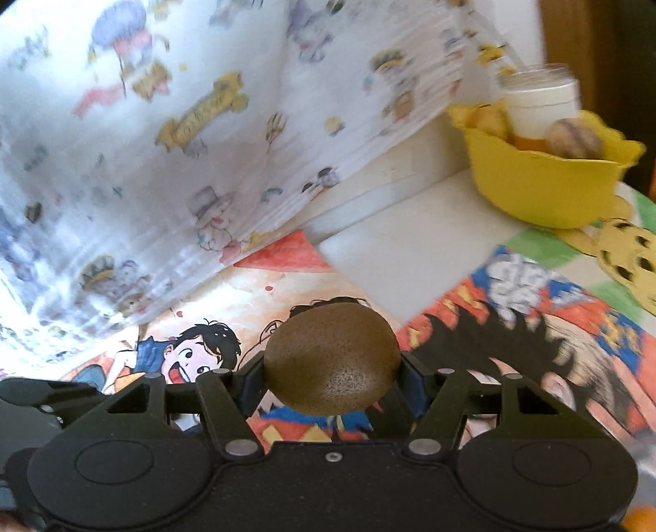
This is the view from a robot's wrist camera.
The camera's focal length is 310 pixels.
1. Estimate the real-world distance between the spot at pixel (427, 199) and the yellow bowl @ (548, 191). Round it.
6 inches
2. closest to cam between the yellow bowl @ (548, 191) and the brown kiwi @ (330, 362)?
the brown kiwi
3. Which is the more distant of the spot at pixel (399, 279) and the spot at pixel (67, 240)?
the spot at pixel (399, 279)
4. From where this photo was taken, how far away is the spot at pixel (449, 391)? Round it.
3 inches
5. Using depth, how far is the brown kiwi @ (330, 362) from the spot at pixel (337, 153)? Round it.
8 inches
